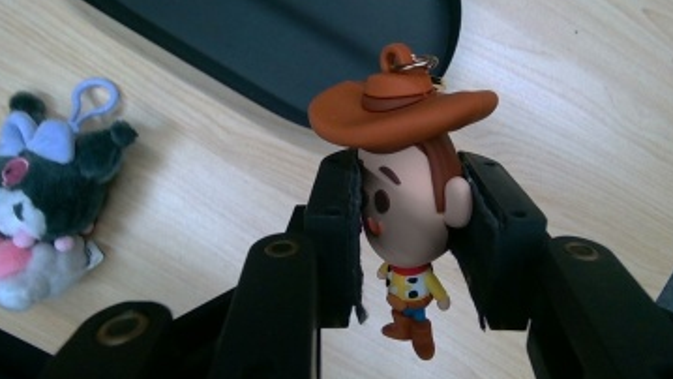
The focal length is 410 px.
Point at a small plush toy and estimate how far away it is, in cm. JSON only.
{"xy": [51, 171], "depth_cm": 23.7}
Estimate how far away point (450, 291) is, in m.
0.30
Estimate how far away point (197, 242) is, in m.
0.29
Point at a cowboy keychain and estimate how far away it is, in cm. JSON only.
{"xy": [387, 117], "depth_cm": 8.6}
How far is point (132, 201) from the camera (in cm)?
28.5
